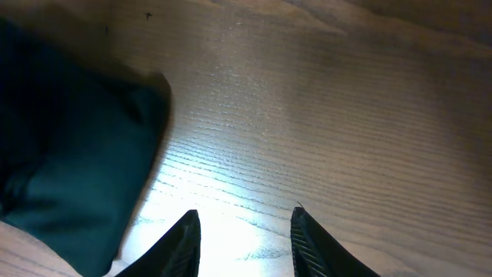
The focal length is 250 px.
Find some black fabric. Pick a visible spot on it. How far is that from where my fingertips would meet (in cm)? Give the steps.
Where the fingertips would meet: pixel (243, 229), depth ≈ 9.5 cm
Black fabric: pixel (82, 119), depth ≈ 20.4 cm
Ahead = object depth - fingertip depth = 20.4 - 9.5 = 10.9 cm
Right of the fingertips ≈ -13.2 cm
Down from the fingertips ≈ -4.9 cm
Distance = √(ahead² + right² + down²) = √(10.9² + (-13.2)² + (-4.9)²) = 17.8 cm
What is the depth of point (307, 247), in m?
0.068
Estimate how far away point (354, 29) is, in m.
0.196
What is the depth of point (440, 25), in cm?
19.1
